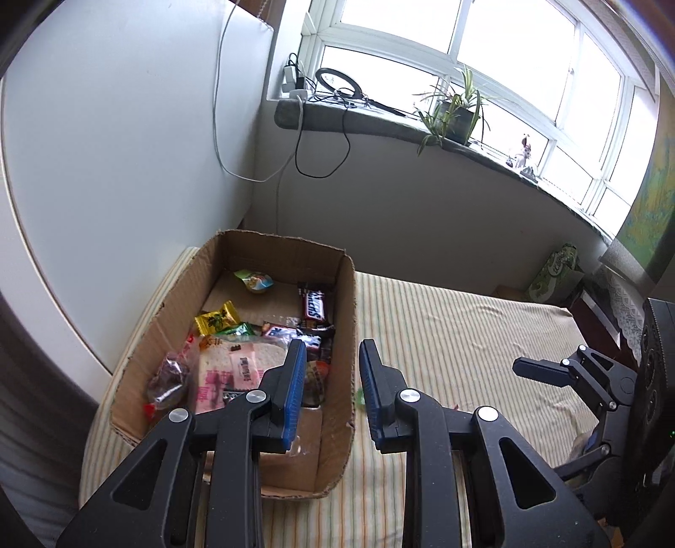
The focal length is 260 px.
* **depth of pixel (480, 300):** 15.5 inches
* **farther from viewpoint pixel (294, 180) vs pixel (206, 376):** pixel (294, 180)
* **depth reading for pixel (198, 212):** 15.0 inches
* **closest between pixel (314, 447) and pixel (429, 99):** pixel (314, 447)
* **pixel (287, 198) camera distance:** 27.2 inches
